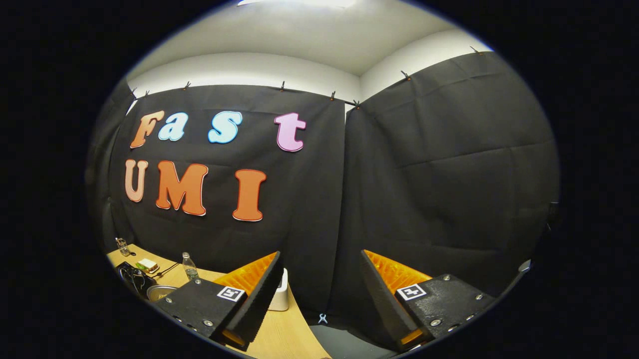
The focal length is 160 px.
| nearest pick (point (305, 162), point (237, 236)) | point (237, 236) |
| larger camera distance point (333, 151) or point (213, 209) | point (333, 151) |
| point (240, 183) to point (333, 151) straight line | 21.2 inches |
